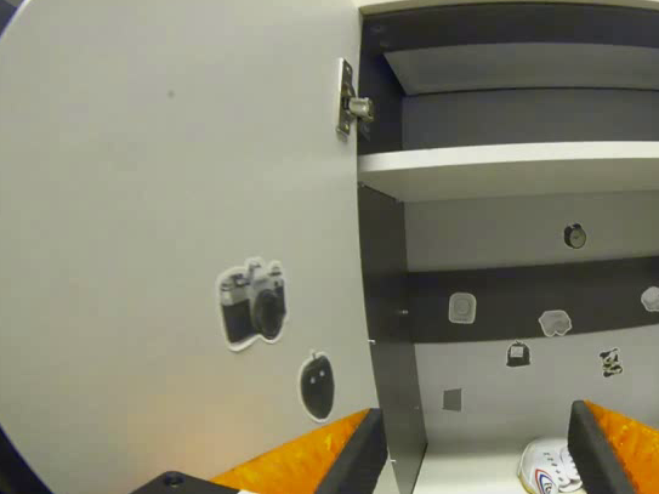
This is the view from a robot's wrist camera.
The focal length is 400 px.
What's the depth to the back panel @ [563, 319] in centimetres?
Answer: 45.2 centimeters
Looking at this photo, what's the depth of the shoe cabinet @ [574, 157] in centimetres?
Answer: 24.3 centimeters
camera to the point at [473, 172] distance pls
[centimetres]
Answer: 31.1 centimeters
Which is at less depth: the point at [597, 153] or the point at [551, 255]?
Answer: the point at [597, 153]
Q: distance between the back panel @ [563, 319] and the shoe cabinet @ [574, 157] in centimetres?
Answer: 31.7 centimeters
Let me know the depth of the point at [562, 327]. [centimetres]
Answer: 45.3 centimeters
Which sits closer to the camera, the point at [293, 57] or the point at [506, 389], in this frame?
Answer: the point at [293, 57]
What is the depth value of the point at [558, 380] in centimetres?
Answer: 45.4 centimeters
